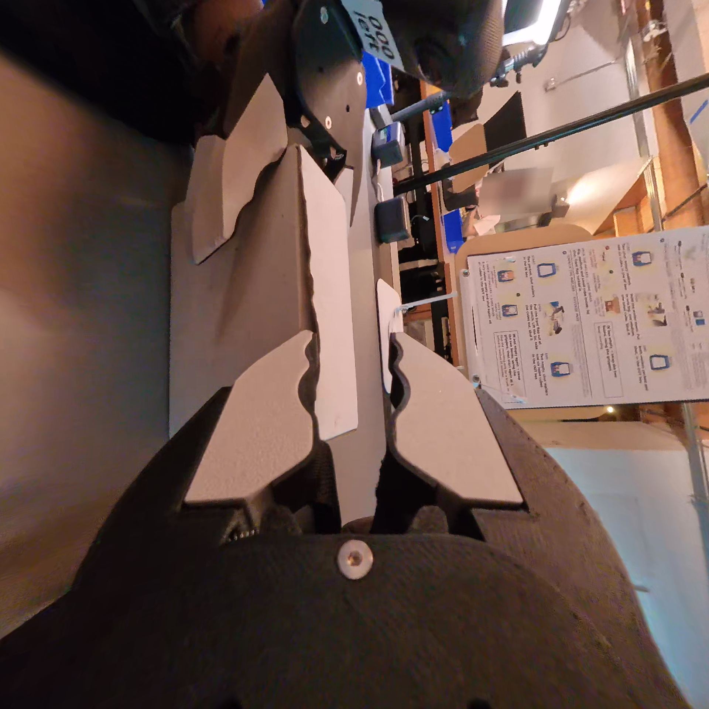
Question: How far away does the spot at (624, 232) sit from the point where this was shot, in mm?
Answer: 4469 mm

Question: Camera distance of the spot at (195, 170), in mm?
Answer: 138 mm

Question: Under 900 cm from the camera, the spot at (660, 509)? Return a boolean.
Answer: true

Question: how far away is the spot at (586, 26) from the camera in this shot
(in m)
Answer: 3.935 m

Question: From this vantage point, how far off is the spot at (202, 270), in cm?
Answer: 18.1 cm

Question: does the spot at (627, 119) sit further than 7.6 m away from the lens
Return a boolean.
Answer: false

